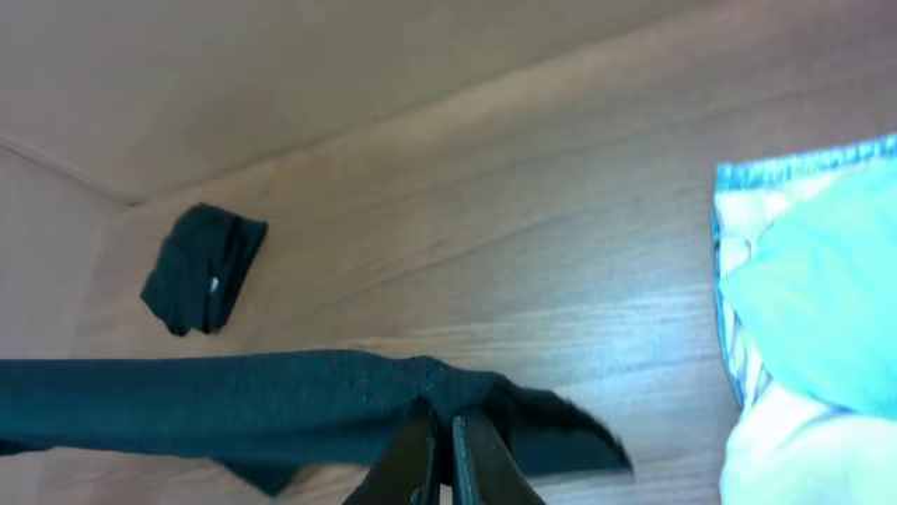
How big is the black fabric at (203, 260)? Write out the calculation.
True size ≈ 23.6 cm
Edges: (172, 333), (226, 210)
Size in pixels = √((226 - 172)² + (333 - 210)²) = 134 px
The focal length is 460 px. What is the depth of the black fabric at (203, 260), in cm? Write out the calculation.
Distance = focal length × true size / size in pixels = 460 × 23.6 / 134 = 81.0 cm
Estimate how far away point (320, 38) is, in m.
0.628
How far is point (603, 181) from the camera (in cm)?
57.4
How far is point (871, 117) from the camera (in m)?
0.472
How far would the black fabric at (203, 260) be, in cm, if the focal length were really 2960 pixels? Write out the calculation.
Distance = focal length × true size / size in pixels = 2960 × 23.6 / 134 = 521.3 cm
